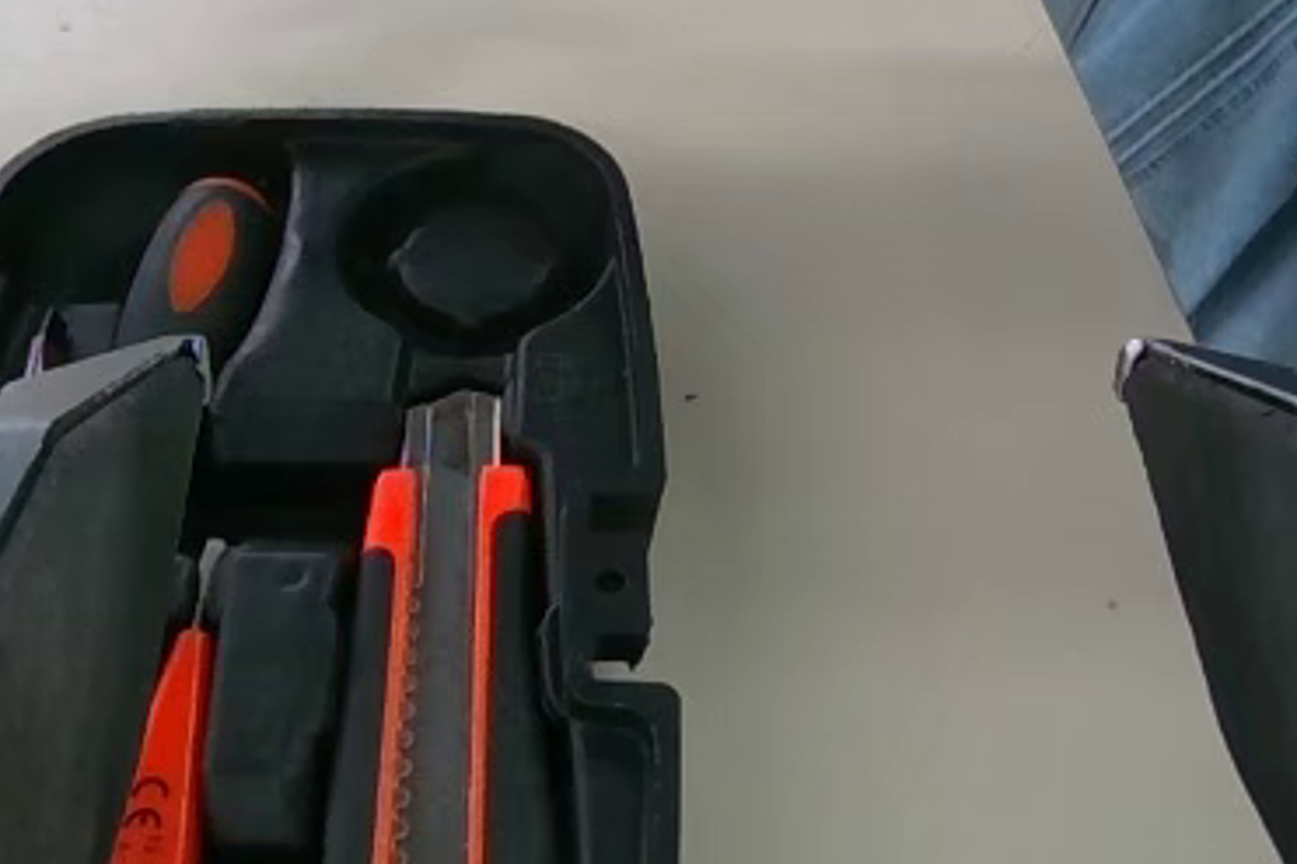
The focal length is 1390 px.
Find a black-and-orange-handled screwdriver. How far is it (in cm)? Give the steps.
Position in the image: (204, 267)
Opposite edges: (148, 249), (265, 296)
Apparent size = sqrt((265 - 148)^2 + (296 - 249)^2) = 126 px
Actual size ≈ 2.6 cm
Distance from the camera = focal length * actual size / apparent size = 1390 * 2.6 / 126 = 28.7 cm
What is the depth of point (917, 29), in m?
0.37
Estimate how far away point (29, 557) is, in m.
0.07
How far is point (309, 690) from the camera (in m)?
0.22
